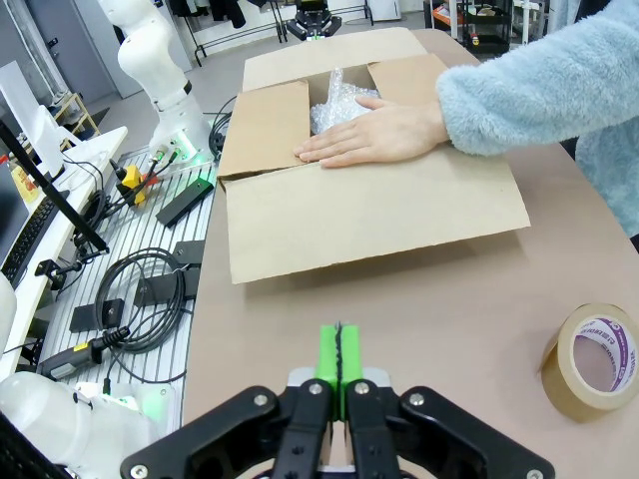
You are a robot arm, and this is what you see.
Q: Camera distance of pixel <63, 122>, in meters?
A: 2.561 meters
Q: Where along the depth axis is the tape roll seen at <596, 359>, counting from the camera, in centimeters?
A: 28.5 centimeters
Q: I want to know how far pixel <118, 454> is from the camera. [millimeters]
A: 373 millimeters
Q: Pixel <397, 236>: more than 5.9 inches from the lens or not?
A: yes
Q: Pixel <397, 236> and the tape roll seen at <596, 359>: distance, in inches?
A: 10.3 inches
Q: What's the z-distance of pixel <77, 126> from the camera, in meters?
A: 2.593 meters
